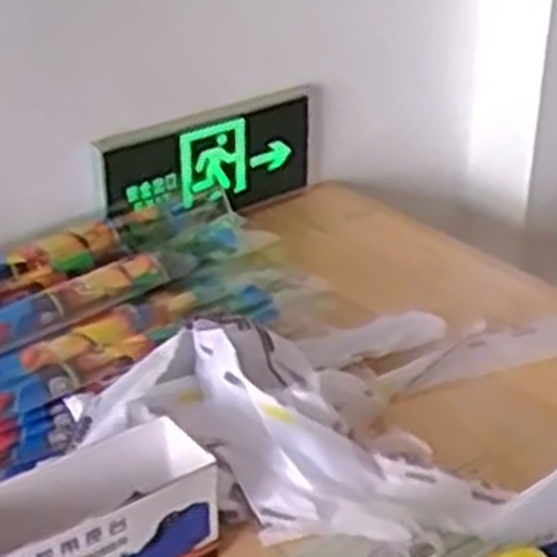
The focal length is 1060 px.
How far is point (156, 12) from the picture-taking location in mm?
1165

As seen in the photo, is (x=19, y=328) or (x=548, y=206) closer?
(x=19, y=328)

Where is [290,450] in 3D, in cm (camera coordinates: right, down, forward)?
(1.0, 14.6, 90.5)

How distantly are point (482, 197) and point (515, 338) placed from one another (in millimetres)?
504

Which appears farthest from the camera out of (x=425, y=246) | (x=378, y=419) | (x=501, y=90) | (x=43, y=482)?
(x=501, y=90)

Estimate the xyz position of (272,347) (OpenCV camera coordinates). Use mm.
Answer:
(-6, 69, 1070)

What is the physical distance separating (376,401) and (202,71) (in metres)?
0.513

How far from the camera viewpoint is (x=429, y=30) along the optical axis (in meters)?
1.499

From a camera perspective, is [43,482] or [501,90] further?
[501,90]

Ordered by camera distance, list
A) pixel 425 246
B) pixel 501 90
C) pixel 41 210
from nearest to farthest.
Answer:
pixel 41 210, pixel 425 246, pixel 501 90

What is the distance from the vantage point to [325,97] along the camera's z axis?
1.462 meters

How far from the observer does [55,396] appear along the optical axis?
38.83 inches

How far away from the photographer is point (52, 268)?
1.120 m

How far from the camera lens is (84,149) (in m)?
1.202

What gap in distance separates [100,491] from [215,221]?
1.505 ft

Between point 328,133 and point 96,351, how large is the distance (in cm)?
59.2

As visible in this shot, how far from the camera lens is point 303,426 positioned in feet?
2.981

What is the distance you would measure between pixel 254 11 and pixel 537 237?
0.626m

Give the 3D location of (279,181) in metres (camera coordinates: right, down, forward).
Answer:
(0.002, -0.132, 1.442)

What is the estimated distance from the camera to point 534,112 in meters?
1.581

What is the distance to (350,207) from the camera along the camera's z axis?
1.373 meters

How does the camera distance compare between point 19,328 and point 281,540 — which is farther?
point 19,328

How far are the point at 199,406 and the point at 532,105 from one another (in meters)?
0.834
